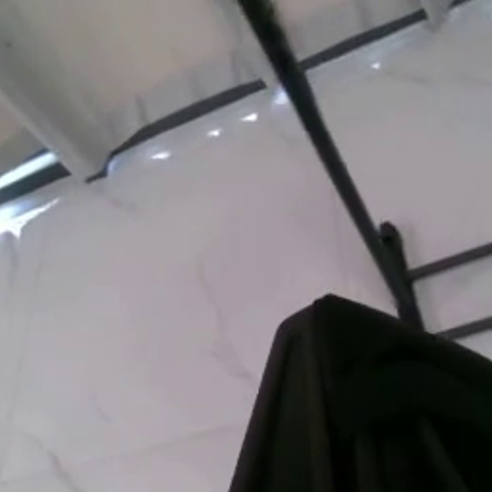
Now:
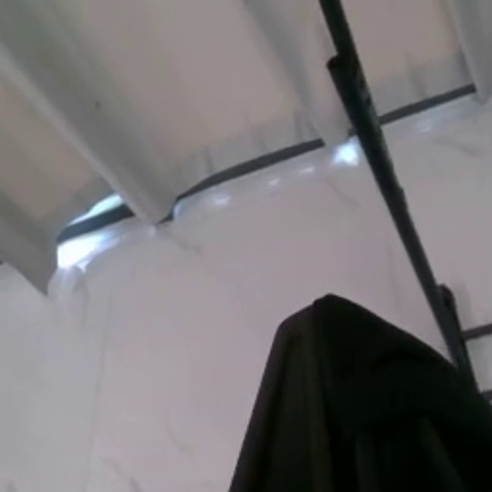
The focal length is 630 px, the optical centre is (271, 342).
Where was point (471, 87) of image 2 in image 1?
[421, 14]
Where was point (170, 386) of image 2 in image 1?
[97, 351]
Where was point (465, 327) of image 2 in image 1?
[412, 266]
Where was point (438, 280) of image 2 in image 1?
[378, 220]
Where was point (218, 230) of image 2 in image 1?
[154, 184]
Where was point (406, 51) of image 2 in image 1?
out of view
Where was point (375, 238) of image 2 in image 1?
[318, 180]
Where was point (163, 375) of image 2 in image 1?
[90, 340]
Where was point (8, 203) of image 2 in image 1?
out of view
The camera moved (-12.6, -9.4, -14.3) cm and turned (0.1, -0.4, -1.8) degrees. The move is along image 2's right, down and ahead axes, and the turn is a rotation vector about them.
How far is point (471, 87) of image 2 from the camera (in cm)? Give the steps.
Same point in image 1: (421, 14)
Lens distortion: small
Corrected for the turn = (421, 14) rotated by (-0.1, 0.4, 1.8) degrees = (436, 20)
Disparity in y = 20 - 87 = -67 px
Pixels from centre = 20 - 342 = -322 px
Depth = (focal length × move down - pixels from centre × move ahead) / disparity = (630 × (-9.4) - (-322) × (-14.3)) / (-67) = (-5922 - 4604.6) / (-67) = -10526.6 / (-67) = 157.1 cm
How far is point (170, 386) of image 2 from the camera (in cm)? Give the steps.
Same point in image 1: (97, 351)
Lens distortion: small
Corrected for the turn = (97, 351) rotated by (-0.1, 0.4, 1.8) degrees = (102, 347)
Disparity in x = 102 - 170 = -68 px
Pixels from centre = 102 - 271 = -169 px
Depth = (focal length × move right - pixels from centre × move ahead) / disparity = (630 × (-12.6) - (-169) × (-14.3)) / (-68) = (-7938 - 2416.7) / (-68) = -10354.7 / (-68) = 152.3 cm
